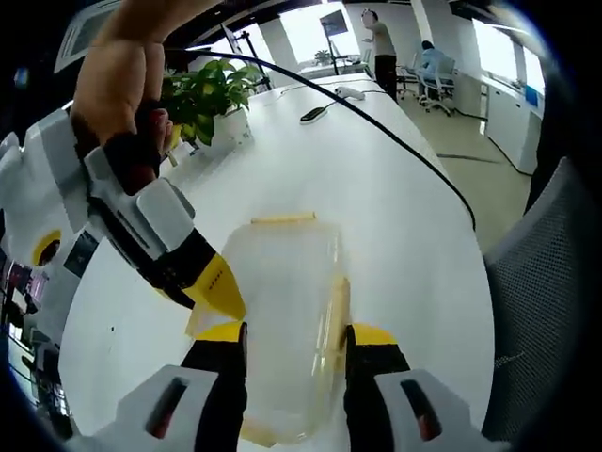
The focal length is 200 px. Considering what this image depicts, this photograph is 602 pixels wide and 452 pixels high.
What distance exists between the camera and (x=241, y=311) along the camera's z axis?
12.0cm

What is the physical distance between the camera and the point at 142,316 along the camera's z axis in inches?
9.53

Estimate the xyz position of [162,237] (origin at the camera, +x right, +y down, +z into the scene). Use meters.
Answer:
(-0.060, 0.002, 0.074)

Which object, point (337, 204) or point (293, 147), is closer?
point (337, 204)

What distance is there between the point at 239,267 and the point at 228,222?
0.102m

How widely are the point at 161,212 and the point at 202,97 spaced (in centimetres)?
49.7

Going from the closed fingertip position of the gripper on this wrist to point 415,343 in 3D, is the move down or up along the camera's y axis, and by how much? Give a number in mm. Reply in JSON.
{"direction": "down", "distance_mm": 50}

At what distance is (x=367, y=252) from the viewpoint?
21.5 centimetres

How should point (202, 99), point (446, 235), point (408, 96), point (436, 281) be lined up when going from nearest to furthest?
point (436, 281) → point (446, 235) → point (202, 99) → point (408, 96)

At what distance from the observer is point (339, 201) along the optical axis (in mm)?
277

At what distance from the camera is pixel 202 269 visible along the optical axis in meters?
0.098

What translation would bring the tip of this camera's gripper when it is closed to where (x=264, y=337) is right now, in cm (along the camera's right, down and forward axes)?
(-3.1, 5.7, 6.0)

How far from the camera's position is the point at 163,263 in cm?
8.5

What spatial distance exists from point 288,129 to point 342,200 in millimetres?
368

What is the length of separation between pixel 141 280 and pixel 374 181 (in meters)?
0.466

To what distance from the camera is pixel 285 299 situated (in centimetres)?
20.6

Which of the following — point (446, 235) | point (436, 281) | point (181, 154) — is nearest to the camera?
point (436, 281)

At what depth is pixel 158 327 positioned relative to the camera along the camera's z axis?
222 millimetres

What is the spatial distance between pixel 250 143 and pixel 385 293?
52.9 centimetres

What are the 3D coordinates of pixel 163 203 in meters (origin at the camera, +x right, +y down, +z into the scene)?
(-0.061, -0.013, 0.076)

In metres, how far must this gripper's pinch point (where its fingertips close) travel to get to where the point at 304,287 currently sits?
0.086

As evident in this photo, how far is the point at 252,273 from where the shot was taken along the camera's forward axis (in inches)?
9.43

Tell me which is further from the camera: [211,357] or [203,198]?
[203,198]

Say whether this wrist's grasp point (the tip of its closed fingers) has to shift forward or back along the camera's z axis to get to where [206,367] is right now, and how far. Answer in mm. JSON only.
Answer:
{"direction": "back", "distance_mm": 64}

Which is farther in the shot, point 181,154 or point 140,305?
point 181,154

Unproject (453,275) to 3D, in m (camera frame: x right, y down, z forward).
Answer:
(0.168, 0.045, 0.162)

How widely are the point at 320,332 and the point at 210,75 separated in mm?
586
